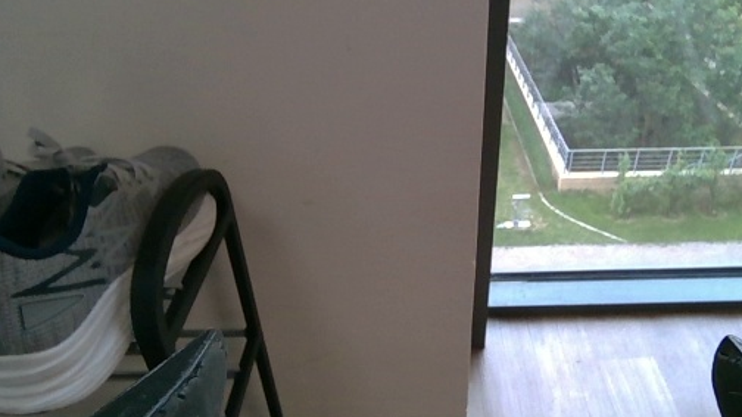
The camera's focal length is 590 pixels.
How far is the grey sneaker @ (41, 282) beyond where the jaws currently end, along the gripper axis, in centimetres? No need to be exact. 19 centimetres forward.
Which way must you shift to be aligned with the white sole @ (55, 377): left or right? That's left.
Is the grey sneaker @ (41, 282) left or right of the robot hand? The answer is left.
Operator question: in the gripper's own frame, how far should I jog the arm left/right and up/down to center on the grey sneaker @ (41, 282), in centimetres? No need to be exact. You'd move 23 centimetres left and 13 centimetres down.
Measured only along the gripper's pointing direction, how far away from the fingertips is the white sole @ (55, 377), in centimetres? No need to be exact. It's 18 centimetres.
